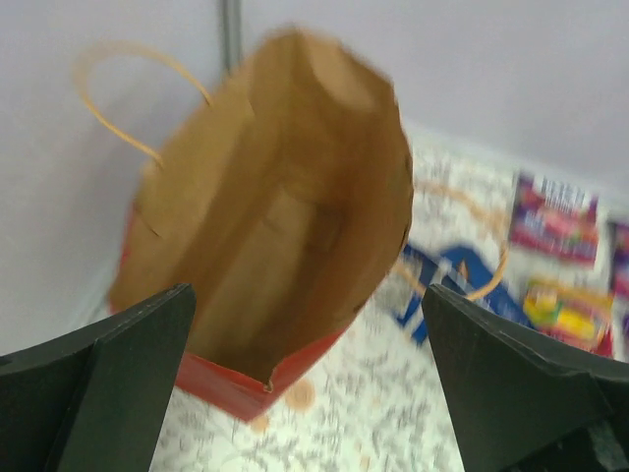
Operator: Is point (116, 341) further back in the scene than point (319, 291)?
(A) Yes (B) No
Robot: B
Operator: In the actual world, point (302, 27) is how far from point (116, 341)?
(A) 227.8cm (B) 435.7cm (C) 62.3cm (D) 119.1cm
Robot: C
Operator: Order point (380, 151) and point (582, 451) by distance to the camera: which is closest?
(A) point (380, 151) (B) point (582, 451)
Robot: B
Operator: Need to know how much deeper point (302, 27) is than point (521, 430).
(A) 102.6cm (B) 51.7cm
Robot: B
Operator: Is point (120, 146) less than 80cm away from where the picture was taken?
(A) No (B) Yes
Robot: B
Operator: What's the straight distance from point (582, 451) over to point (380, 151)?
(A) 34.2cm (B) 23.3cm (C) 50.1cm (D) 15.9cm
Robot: A
